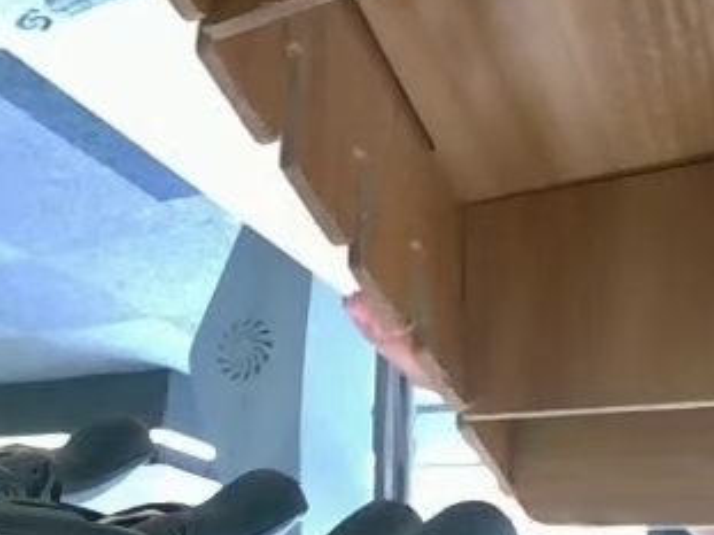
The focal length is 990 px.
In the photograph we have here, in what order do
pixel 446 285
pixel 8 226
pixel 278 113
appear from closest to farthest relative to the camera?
pixel 278 113 → pixel 446 285 → pixel 8 226

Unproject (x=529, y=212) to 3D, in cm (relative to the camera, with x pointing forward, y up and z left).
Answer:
(22.3, 1.2, -3.7)

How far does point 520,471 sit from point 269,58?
115mm

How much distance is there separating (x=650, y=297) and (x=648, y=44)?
0.161ft

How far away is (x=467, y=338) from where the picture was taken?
8.61 inches

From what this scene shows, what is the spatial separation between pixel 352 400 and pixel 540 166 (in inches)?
50.55

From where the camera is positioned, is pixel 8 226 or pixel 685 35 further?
pixel 8 226

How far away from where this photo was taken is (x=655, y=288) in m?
0.203

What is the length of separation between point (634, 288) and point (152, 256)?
2458mm

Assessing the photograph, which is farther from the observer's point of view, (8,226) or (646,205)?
(8,226)

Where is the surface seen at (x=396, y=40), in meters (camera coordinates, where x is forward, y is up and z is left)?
(0.204, 0.046, -0.007)

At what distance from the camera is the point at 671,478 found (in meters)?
0.213

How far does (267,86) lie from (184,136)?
18.4cm

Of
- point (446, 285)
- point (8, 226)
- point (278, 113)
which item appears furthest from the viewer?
point (8, 226)

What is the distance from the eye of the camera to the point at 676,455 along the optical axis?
8.42 inches

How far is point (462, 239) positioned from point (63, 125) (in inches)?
72.57

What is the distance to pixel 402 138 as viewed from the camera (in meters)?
0.212

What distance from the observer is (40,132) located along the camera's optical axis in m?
1.972

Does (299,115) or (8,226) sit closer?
(299,115)

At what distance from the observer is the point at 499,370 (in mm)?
212

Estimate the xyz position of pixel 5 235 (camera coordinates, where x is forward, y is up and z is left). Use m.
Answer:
(2.489, 0.084, 0.913)

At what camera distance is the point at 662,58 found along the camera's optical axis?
194 mm

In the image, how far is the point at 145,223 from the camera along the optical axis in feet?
7.851
